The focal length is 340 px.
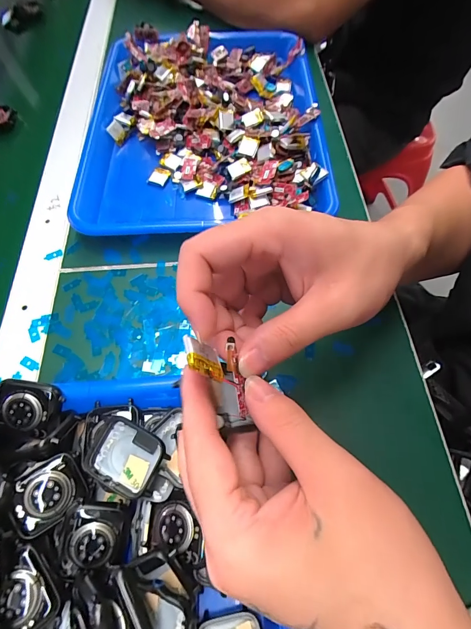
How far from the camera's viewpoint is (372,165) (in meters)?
0.77

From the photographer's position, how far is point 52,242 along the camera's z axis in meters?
0.33

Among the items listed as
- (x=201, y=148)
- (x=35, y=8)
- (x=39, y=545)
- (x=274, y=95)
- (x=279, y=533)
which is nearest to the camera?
(x=279, y=533)

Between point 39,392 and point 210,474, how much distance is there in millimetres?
148

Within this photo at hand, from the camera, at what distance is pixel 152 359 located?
0.27 metres

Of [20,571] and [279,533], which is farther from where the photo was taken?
[20,571]

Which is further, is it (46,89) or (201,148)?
(46,89)

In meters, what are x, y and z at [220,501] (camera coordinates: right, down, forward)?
(-0.006, 0.071, 0.127)

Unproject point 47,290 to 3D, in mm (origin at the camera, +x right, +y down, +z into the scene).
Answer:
(-168, -22, 300)

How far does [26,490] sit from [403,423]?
256 millimetres

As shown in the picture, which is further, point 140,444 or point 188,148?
point 188,148

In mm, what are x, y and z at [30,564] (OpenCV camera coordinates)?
(-114, 139, 187)

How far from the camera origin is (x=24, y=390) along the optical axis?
22.0 cm

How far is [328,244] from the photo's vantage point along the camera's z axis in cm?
16.4

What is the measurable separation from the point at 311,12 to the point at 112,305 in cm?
47.5

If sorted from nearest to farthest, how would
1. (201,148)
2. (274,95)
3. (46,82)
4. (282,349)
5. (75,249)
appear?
(282,349) → (75,249) → (201,148) → (274,95) → (46,82)

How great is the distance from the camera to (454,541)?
0.22 meters

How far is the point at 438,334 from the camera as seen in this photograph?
0.33 meters

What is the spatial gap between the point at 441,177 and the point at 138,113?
322mm

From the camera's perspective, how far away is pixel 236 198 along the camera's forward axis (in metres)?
0.33

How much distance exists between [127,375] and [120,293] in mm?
77

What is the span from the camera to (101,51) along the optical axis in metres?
0.46

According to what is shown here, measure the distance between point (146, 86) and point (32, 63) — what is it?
982 millimetres
